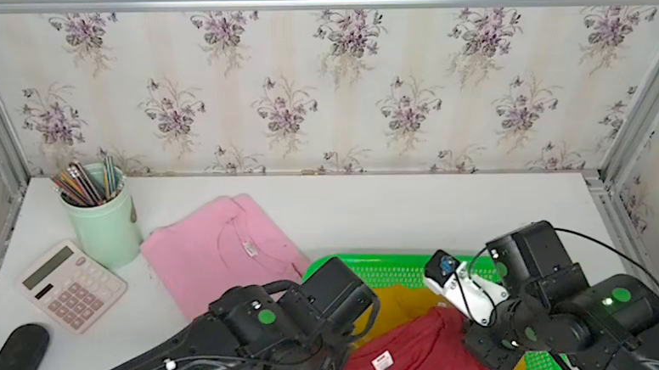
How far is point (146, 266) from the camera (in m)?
1.091
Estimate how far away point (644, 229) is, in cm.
118.7
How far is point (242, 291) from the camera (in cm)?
55.7
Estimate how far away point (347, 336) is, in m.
0.695
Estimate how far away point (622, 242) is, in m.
1.151
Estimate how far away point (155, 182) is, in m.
1.276
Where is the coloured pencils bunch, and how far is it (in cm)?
(77, 186), 102.5 cm
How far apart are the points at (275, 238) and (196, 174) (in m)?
0.246
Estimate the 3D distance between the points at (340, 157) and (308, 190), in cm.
9.5
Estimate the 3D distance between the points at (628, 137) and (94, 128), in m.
1.022
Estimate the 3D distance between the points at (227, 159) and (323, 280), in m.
0.703
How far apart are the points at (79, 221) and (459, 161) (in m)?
0.740
